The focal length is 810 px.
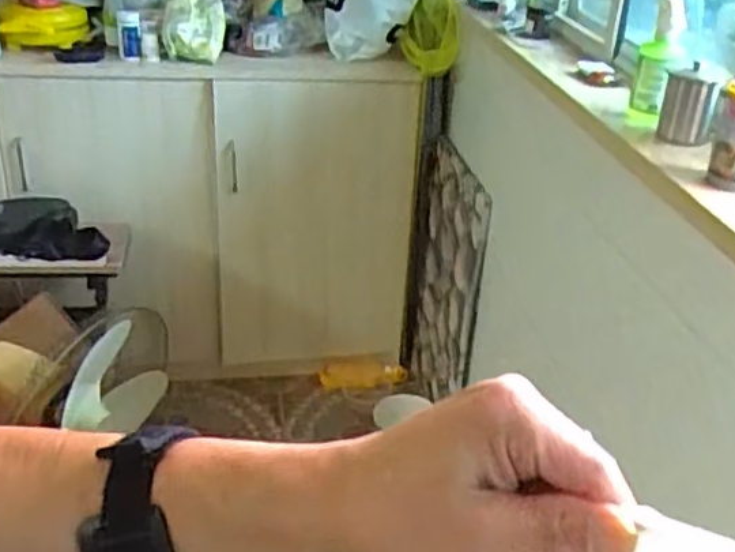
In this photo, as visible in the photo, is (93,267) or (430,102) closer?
(93,267)

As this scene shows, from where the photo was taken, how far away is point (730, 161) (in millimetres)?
945

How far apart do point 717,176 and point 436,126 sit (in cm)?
138.8

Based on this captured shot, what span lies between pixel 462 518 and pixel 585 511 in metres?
0.042

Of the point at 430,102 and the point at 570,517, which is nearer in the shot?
the point at 570,517

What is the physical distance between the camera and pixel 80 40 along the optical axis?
6.085 ft

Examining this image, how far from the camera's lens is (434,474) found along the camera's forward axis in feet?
0.951

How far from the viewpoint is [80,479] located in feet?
1.085

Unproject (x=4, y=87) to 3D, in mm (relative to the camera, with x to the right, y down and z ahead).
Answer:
(-801, -417, 1819)

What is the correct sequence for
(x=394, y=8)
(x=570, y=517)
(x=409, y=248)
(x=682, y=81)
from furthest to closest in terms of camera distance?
(x=409, y=248)
(x=394, y=8)
(x=682, y=81)
(x=570, y=517)

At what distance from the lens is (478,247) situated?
1973 millimetres

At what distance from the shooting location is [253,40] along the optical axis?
2027 millimetres

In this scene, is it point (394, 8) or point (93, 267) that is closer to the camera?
point (93, 267)

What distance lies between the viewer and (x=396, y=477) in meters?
0.293

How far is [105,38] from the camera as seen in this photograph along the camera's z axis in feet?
6.145

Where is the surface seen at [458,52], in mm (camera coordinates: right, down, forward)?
(239, -588, 2103)

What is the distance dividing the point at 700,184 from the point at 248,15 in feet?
4.780

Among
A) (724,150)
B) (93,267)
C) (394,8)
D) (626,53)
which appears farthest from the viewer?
(394,8)

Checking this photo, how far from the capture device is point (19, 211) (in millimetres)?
1796

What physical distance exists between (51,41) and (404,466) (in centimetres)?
178.7

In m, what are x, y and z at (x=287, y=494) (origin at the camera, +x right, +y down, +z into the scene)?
(-0.029, 0.079, 0.304)

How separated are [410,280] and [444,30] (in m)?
0.734

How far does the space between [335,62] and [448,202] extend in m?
0.469
